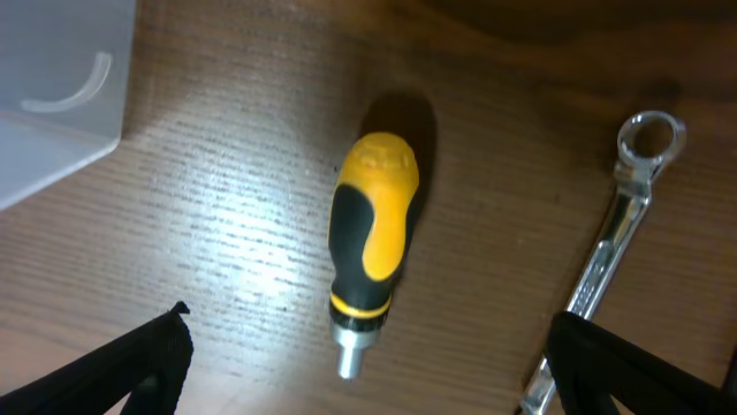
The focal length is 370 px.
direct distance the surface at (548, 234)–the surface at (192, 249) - 15 cm.
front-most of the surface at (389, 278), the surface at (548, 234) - The surface at (389, 278).
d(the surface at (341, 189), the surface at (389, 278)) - 4 cm.
